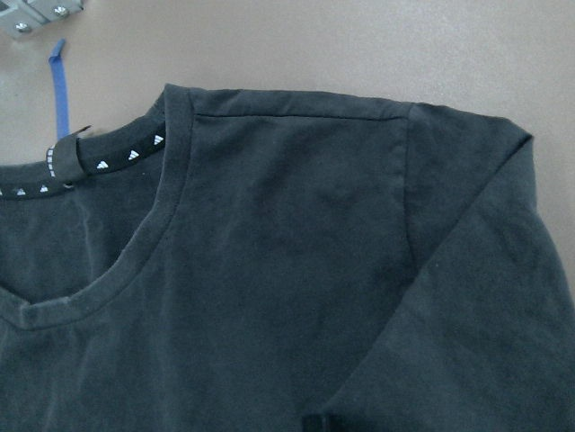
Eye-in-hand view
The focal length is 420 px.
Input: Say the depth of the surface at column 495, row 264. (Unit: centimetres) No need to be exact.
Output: 19
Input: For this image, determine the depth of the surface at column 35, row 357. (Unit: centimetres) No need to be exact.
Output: 25
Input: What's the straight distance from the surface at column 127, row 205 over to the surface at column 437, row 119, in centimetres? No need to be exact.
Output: 18
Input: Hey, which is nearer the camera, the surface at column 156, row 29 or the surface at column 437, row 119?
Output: surface at column 437, row 119
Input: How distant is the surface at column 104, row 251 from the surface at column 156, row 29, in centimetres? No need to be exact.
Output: 15
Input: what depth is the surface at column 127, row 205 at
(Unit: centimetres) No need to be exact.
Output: 25
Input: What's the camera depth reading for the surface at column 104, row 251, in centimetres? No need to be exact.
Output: 25
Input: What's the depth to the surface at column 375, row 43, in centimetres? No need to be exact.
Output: 24
